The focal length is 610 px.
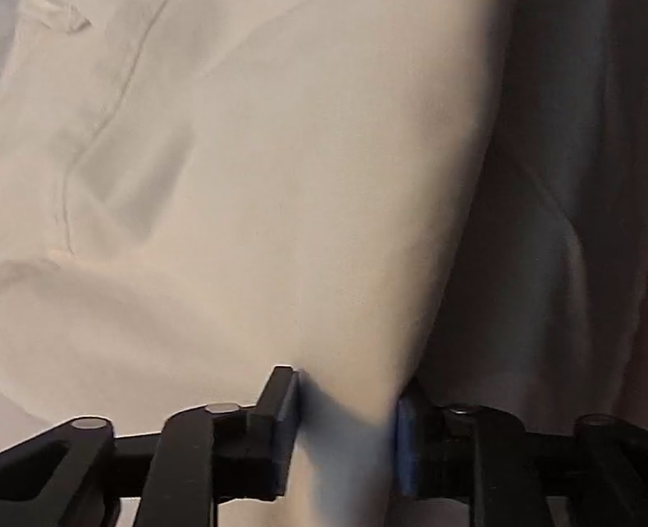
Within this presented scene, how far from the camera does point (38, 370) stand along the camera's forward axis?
216 millimetres

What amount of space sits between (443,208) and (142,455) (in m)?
0.077

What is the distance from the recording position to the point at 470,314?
14.0 cm

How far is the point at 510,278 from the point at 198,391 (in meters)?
0.090

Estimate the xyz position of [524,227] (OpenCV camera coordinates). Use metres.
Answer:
(0.049, -0.008, 0.143)

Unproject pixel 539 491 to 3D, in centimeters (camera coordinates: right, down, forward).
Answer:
(2.8, 3.1, 7.4)

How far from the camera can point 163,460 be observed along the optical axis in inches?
3.34

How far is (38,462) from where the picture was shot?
0.269 feet

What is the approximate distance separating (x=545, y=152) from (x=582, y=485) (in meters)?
0.092

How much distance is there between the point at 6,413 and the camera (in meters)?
0.236

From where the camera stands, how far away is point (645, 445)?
0.080m

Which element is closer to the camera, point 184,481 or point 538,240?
point 184,481

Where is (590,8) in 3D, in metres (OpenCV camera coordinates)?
(0.075, -0.071, 0.149)

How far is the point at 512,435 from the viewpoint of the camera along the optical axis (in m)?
0.090

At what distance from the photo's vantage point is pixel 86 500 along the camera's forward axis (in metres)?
0.076

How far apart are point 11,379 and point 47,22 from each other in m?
0.253

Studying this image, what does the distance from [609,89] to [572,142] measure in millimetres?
22

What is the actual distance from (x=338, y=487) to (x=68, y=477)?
6.7 cm

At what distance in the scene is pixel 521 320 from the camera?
138 mm
